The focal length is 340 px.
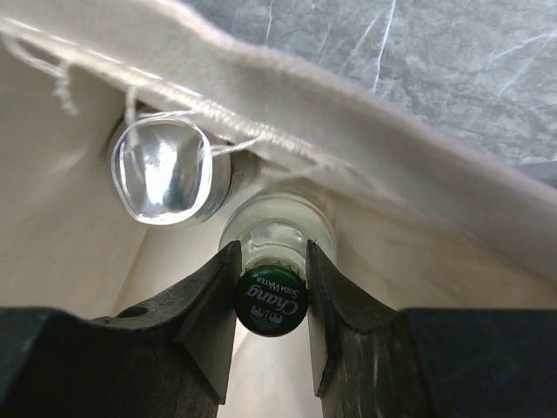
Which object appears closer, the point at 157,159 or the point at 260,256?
the point at 260,256

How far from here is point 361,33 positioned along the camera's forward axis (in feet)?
0.937

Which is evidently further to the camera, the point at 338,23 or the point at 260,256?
the point at 338,23

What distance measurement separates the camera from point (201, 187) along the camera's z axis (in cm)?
15.6

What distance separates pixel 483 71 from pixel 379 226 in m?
0.161

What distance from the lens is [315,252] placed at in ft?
0.424

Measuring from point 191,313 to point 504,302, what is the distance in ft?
1.006

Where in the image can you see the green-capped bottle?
[271,314]

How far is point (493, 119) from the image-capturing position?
0.296 metres

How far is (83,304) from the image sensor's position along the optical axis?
265mm

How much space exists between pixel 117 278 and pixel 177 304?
0.243 metres

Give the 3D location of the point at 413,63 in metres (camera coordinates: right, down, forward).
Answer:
(0.109, -0.123, 0.289)

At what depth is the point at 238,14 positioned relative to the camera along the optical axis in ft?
0.924

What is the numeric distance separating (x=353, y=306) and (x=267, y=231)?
0.075m

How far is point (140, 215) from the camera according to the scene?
157 millimetres

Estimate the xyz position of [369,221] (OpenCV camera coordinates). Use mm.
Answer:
(74, 12, 299)

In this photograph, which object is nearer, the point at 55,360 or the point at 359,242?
the point at 55,360

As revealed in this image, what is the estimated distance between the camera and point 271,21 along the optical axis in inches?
11.13
